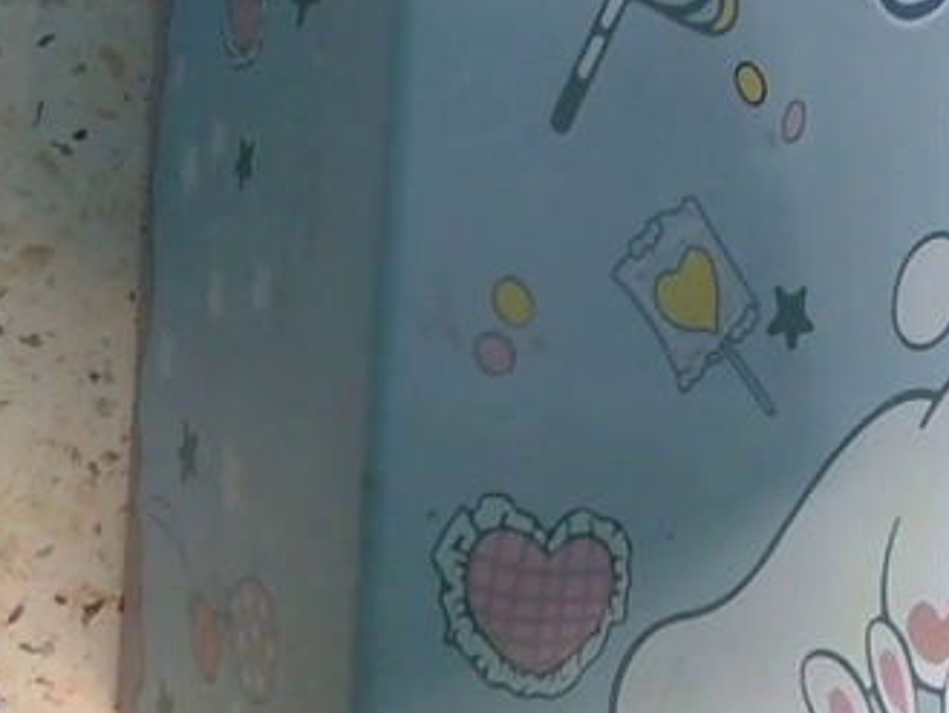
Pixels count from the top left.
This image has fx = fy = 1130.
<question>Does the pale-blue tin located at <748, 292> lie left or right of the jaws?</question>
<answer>right</answer>
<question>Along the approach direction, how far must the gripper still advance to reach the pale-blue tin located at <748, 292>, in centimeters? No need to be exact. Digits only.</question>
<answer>2</answer>
